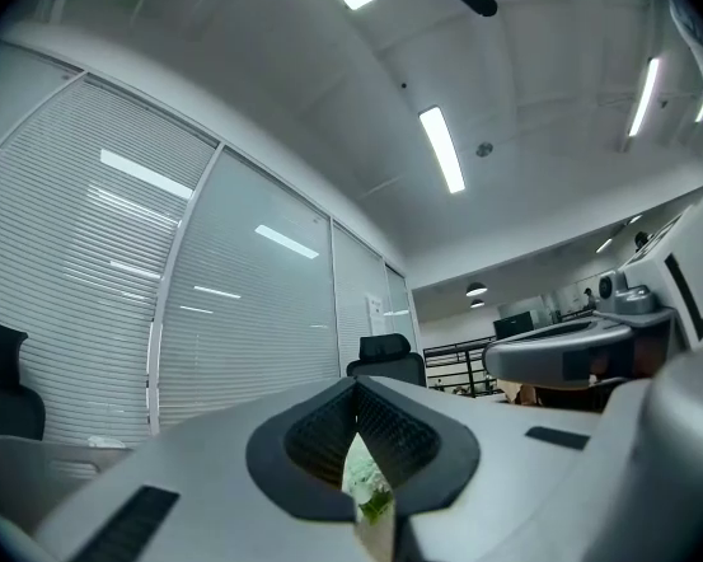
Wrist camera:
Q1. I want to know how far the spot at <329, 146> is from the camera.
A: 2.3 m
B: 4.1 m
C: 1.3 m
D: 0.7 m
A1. A

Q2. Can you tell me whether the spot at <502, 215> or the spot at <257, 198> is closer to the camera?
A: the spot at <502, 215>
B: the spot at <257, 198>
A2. B

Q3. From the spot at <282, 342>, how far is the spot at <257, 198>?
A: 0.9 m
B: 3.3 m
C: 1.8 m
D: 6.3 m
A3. A

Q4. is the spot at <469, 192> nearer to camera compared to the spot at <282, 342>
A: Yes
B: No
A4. B

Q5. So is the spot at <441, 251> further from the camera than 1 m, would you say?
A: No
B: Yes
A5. B

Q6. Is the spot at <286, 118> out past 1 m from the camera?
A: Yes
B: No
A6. A

